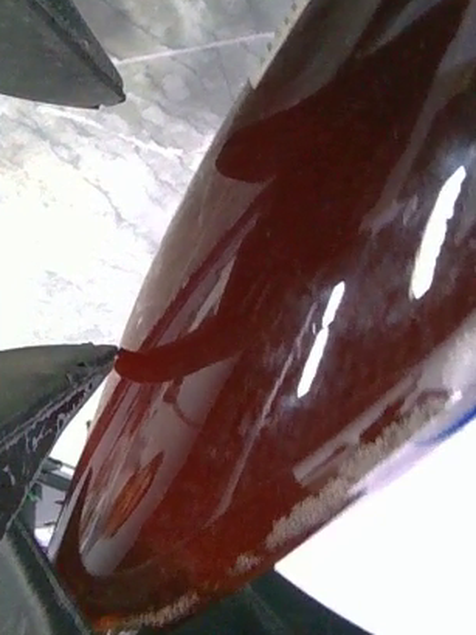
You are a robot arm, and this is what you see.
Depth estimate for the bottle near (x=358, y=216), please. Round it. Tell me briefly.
Depth: 11 centimetres.
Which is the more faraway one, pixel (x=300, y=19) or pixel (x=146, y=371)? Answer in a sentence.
It would be pixel (x=146, y=371).
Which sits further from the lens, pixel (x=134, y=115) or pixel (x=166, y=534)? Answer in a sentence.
Pixel (x=134, y=115) is further.
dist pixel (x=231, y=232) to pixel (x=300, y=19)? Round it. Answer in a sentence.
They're about 4 centimetres apart.
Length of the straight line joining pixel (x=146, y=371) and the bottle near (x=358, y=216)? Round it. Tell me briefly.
~6 centimetres
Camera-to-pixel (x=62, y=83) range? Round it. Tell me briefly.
Close to 12 centimetres.
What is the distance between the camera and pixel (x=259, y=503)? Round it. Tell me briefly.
About 13 centimetres.
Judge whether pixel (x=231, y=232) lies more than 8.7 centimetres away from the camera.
Yes
